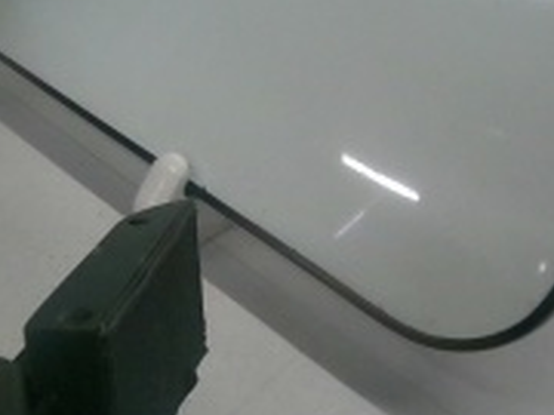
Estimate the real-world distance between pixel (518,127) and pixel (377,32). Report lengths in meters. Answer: 0.047 m
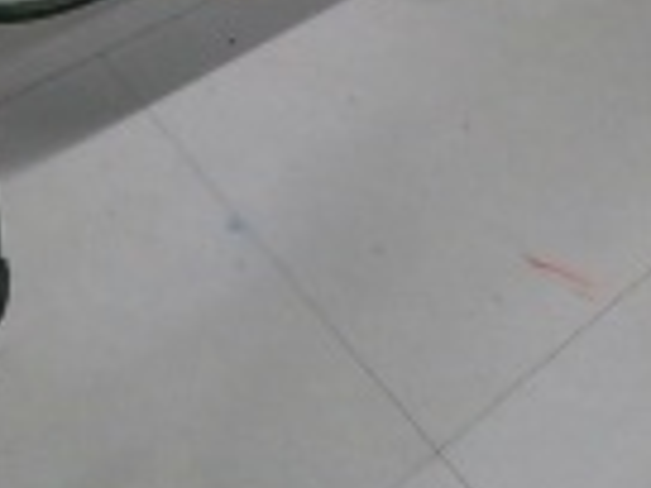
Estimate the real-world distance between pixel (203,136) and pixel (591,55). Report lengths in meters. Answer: 0.083 m
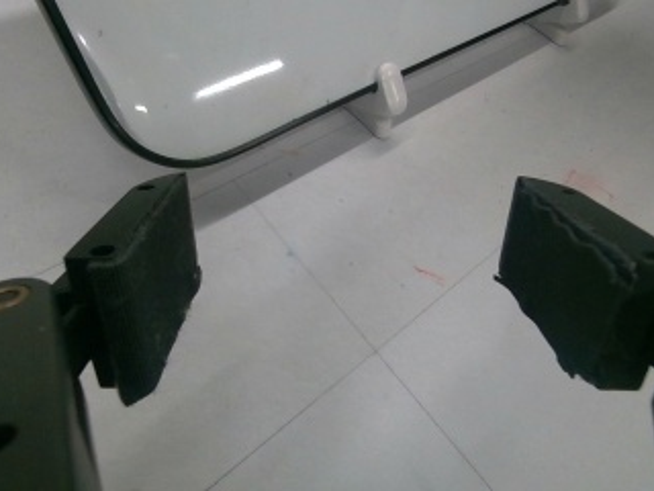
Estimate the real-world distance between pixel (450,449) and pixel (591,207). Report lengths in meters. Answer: 0.096 m
